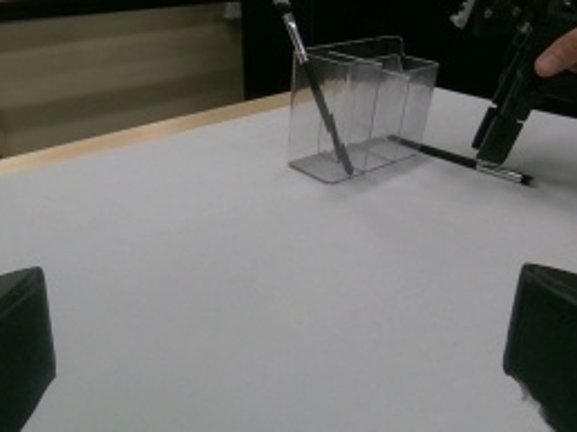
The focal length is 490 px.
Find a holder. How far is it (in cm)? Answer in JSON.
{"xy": [376, 83], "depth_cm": 38.7}
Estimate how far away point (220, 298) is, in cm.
28.4
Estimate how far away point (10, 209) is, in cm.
37.5
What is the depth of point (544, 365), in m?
0.086
